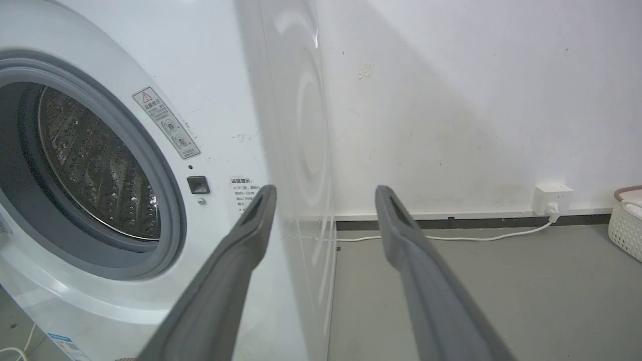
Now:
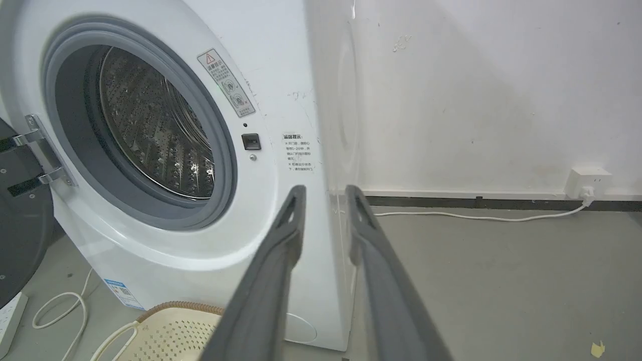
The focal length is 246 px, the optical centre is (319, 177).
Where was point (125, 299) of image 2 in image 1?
[73, 354]
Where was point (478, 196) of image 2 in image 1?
[450, 217]
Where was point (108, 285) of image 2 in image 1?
[52, 339]
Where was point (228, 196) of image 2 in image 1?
[177, 243]
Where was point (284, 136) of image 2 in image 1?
[231, 180]
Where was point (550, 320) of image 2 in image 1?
[529, 344]
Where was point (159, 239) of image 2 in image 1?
[105, 290]
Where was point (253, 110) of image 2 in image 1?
[197, 151]
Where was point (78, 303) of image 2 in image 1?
[20, 359]
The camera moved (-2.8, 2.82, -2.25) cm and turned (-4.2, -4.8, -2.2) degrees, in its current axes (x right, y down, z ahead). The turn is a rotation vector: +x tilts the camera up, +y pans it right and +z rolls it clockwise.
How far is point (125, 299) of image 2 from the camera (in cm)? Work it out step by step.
Match in image 1: (73, 354)
Lens distortion: too large to triangulate
Estimated depth ~ 62.2 cm
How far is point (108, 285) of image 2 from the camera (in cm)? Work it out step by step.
Match in image 1: (52, 339)
Lens distortion: too large to triangulate
Estimated depth ~ 60.2 cm
